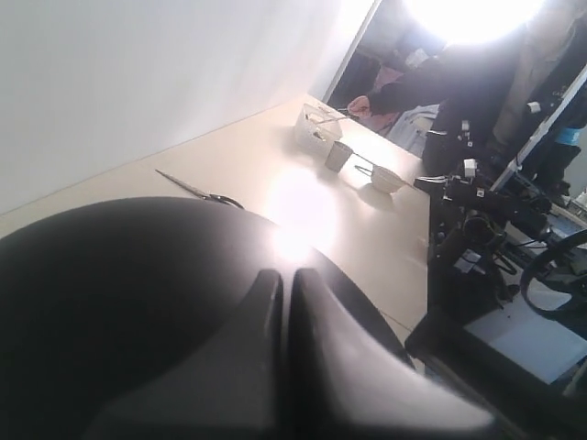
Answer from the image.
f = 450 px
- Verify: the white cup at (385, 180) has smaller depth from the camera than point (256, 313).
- No
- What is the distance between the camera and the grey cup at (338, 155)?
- About 123.8 centimetres
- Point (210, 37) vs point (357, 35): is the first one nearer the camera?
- Yes
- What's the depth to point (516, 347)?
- About 117.5 centimetres
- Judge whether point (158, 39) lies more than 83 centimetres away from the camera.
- No
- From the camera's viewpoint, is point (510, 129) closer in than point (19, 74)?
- No
